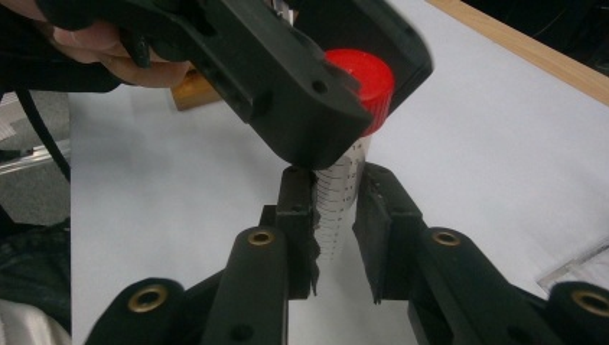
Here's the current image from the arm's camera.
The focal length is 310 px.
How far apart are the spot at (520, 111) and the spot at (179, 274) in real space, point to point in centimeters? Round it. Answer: ~35 centimetres.
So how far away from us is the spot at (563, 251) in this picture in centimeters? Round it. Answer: ~22 centimetres.
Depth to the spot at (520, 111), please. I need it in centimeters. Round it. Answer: ~32 centimetres.
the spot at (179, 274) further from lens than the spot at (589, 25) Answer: Nope.
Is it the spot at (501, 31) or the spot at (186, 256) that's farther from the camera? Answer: The spot at (501, 31).
